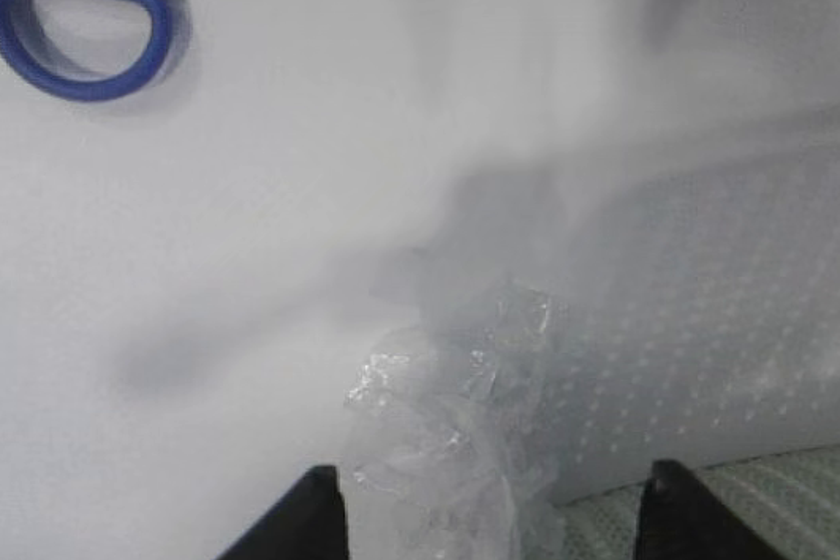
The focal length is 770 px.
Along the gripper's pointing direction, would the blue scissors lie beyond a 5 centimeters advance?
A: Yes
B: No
A
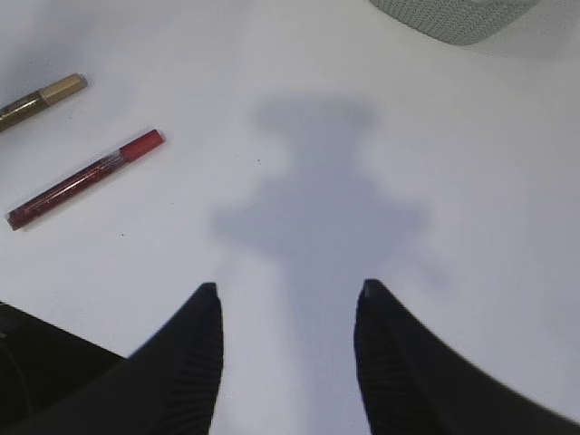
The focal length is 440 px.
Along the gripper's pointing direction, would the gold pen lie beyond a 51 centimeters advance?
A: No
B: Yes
A
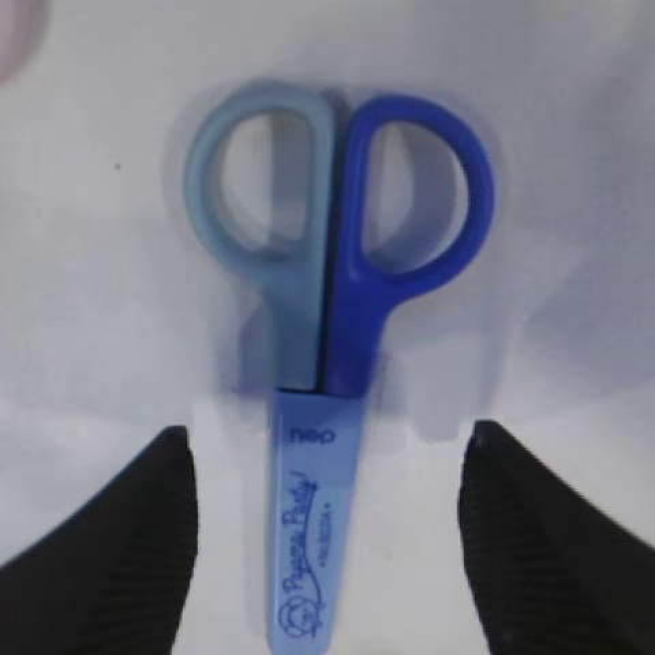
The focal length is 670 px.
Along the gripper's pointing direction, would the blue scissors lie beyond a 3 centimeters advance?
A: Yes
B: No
B
